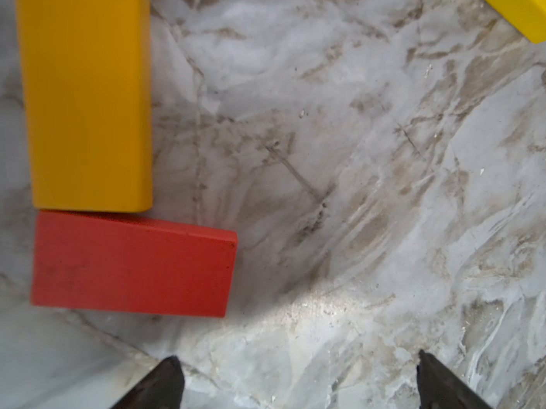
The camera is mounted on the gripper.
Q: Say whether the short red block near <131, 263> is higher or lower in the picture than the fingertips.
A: In the picture, the short red block near <131, 263> appears higher than the fingertips.
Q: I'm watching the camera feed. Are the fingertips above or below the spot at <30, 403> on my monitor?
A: The fingertips appear above the spot at <30, 403> in the image.
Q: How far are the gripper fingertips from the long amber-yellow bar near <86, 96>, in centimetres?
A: approx 10.9 centimetres
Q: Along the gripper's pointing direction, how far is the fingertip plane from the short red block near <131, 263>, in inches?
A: I'd say 0.5 inches.
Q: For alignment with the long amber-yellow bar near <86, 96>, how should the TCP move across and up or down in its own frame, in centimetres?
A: It's 6.5 centimetres left and 8.4 centimetres up in the gripper's frame.
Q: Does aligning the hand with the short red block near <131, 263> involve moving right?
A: no
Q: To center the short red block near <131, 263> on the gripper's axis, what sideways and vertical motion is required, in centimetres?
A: To center the short red block near <131, 263> on the tool axis, the gripper moves 5.8 centimetres left and 3.5 centimetres up.
